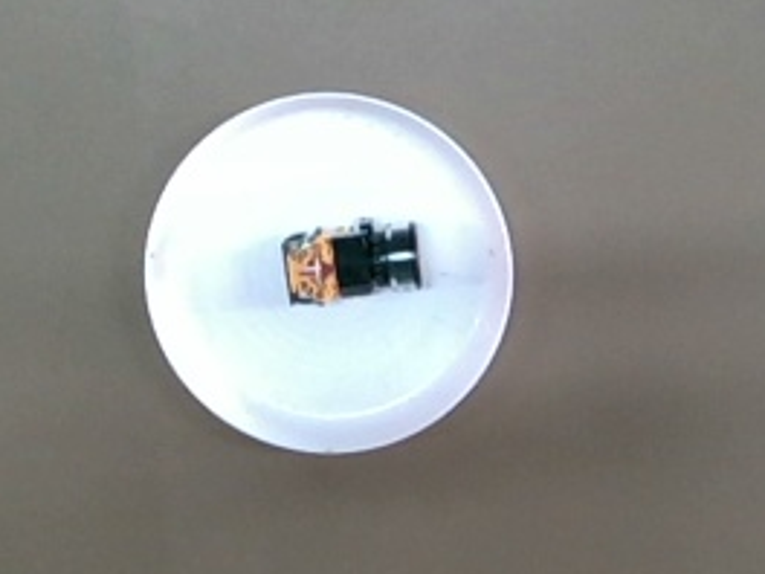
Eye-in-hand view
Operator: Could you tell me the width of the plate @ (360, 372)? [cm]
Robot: 18.5
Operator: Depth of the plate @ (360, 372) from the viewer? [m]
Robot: 0.592
